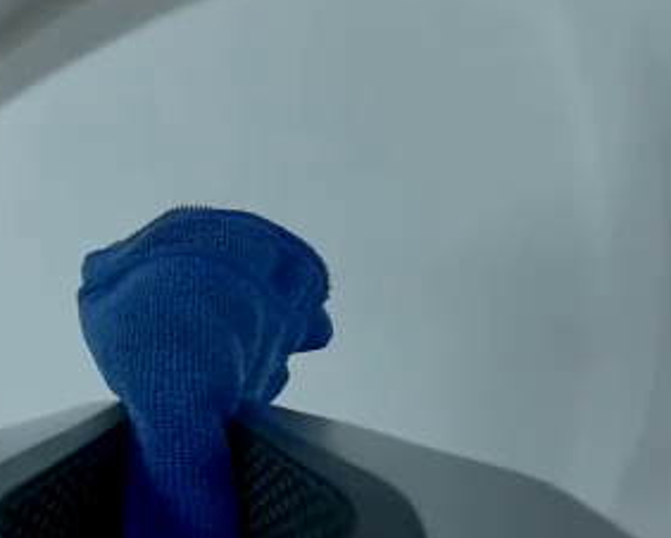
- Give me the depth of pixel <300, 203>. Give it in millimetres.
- I'd estimate 430 mm.
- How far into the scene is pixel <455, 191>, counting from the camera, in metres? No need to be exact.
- That's 0.41 m.
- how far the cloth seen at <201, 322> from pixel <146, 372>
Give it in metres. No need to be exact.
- 0.02 m
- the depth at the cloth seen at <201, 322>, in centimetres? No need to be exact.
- Approximately 9 cm.
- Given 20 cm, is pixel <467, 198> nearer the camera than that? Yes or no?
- No.
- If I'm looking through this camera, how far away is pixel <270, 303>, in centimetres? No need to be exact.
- It's about 11 cm away.
